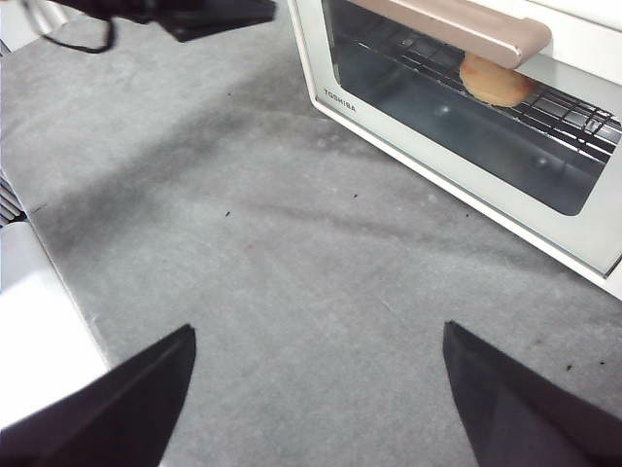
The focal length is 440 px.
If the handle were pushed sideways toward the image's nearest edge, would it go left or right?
right
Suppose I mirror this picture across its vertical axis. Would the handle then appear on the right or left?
left
